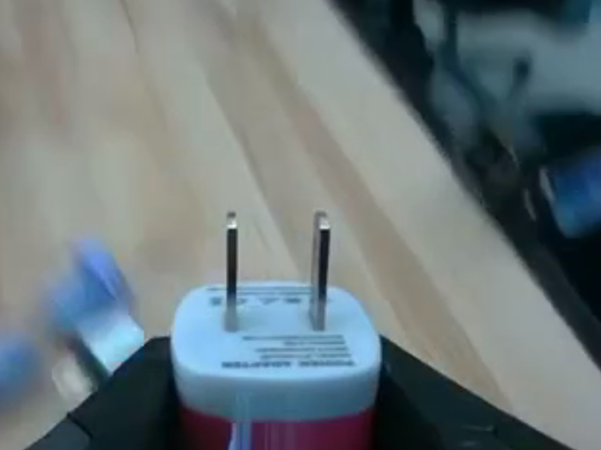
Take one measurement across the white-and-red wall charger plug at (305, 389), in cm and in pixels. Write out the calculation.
Actual span ≈ 2.6 cm
Edge pixels: (180, 393), (378, 388)
Span in pixels = √((378 - 180)² + (393 - 388)²) = 198 px
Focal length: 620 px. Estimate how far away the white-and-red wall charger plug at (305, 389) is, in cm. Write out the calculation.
Depth = focal length × actual span / span in pixels = 620 × 2.6 / 198 = 8.1 cm
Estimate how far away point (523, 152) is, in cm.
46.3
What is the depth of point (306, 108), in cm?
48.0
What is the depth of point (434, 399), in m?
0.078
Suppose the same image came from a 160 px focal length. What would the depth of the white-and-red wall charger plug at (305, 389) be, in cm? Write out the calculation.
Depth = focal length × actual span / span in pixels = 160 × 2.6 / 198 = 2.1 cm
